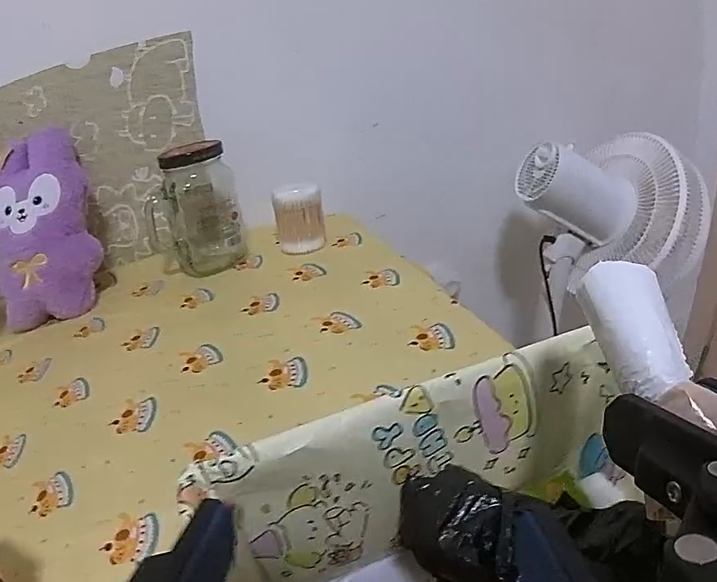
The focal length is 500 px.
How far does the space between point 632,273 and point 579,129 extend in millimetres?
762

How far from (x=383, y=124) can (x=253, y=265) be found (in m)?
0.27

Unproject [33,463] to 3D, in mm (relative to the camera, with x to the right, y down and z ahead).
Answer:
(-238, 113, 295)

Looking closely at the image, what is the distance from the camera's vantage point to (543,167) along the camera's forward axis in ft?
2.04

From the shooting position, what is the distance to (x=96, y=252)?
508 mm

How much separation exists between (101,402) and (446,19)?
0.64m

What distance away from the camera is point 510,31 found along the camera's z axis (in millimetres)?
672

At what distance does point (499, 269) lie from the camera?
844 millimetres

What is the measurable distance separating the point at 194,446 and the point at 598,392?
0.24 m

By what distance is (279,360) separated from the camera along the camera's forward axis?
1.243ft

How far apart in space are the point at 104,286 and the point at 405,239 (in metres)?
0.43

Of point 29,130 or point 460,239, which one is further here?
point 460,239

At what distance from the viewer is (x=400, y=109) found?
0.67 metres

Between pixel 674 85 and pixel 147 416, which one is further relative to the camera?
pixel 674 85

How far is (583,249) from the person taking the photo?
675 millimetres

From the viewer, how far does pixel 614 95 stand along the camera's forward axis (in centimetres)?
78.1

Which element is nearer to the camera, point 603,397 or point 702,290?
point 603,397

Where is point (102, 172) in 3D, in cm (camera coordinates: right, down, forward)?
(-31.3, -15.8, 55.6)

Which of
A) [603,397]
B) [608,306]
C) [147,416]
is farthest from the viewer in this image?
[147,416]

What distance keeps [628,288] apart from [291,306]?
0.35 metres

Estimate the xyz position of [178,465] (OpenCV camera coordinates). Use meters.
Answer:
(-0.114, 0.106, 0.288)

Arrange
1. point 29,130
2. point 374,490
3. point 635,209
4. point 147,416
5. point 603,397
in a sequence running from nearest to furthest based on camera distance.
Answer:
point 374,490
point 603,397
point 147,416
point 29,130
point 635,209

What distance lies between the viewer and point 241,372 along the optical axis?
371 mm
